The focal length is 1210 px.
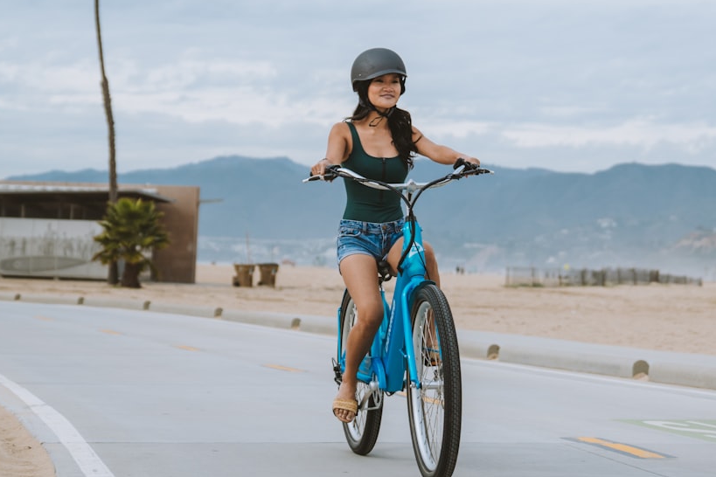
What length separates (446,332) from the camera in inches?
230

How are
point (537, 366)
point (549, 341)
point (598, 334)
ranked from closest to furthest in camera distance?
point (537, 366) < point (549, 341) < point (598, 334)

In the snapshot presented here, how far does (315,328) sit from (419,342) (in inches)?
666

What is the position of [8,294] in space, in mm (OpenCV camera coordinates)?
(-10394, 1675, 36100)

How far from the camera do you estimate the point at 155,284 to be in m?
53.5

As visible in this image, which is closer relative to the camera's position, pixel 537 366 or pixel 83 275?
pixel 537 366

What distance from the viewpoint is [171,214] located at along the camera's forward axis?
5796 cm

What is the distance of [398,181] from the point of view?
6718 mm

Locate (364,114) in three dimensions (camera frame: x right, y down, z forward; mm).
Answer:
(34, -700, 6775)

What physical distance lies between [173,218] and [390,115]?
2043 inches

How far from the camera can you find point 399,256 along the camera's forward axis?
654cm

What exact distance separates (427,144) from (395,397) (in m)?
4.35

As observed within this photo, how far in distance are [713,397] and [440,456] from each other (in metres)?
6.63

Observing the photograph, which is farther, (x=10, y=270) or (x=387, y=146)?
(x=10, y=270)

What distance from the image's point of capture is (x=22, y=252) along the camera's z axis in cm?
5279

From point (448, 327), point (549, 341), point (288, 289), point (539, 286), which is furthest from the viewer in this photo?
point (539, 286)

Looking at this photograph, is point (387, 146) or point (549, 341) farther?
point (549, 341)

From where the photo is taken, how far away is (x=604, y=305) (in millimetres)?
45158

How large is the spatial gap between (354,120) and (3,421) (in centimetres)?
391

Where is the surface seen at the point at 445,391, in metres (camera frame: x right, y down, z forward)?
(0.42, 0.74, 5.84)

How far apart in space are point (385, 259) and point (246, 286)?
49910 mm

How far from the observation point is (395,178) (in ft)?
22.0

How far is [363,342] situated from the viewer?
21.8 feet
